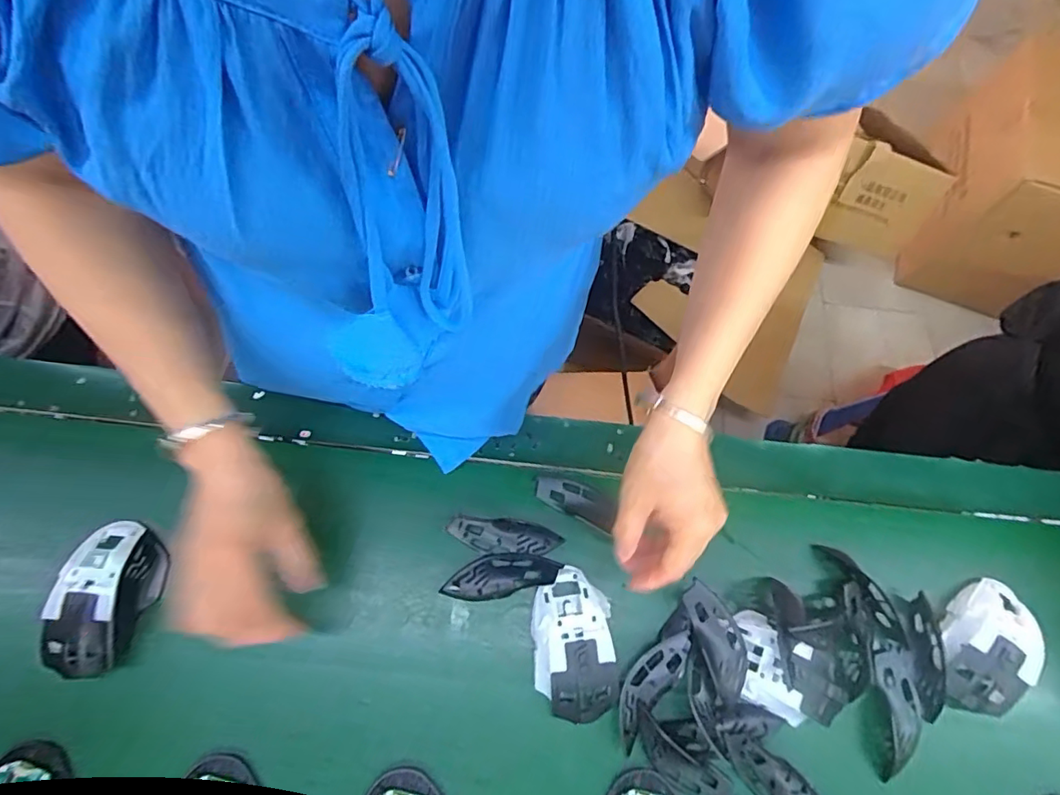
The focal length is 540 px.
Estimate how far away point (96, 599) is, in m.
0.418
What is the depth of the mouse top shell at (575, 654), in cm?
45.0
